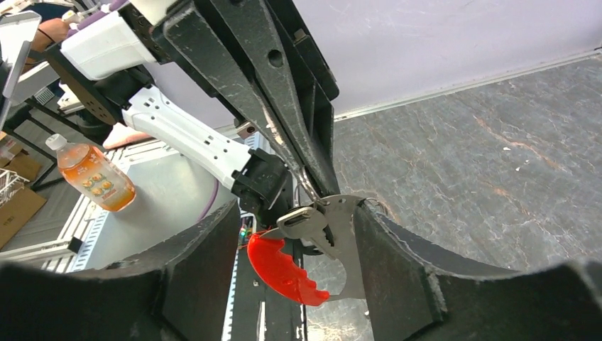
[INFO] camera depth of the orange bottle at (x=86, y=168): 24 in
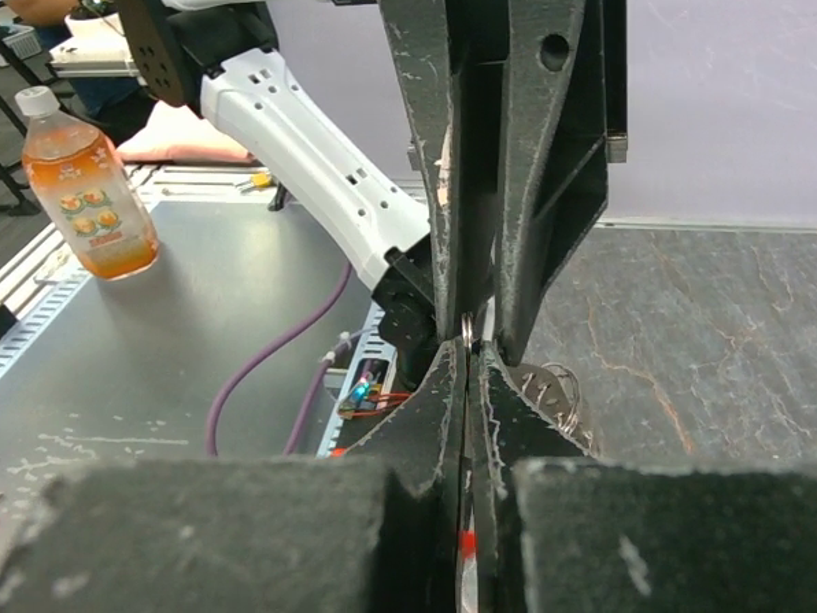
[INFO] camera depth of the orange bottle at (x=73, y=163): 22 in
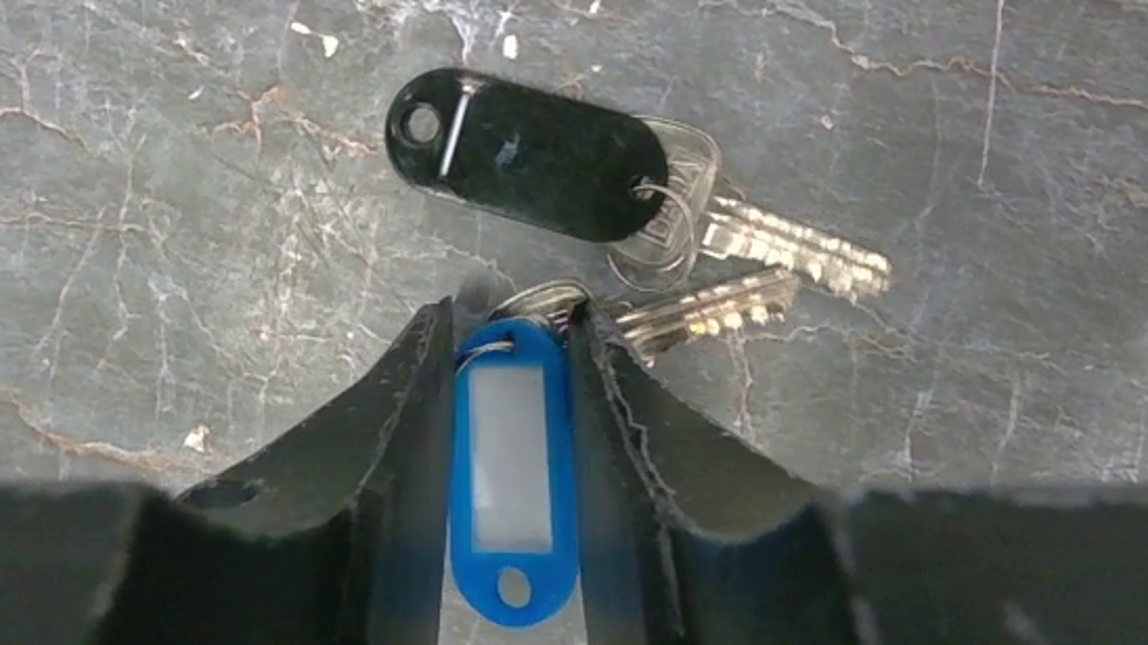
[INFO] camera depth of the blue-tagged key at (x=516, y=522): 6 in
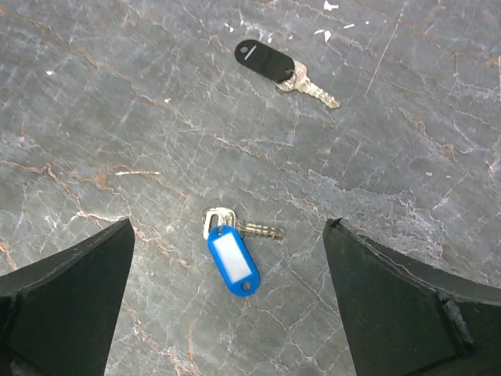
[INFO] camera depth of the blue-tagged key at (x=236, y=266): 9 in
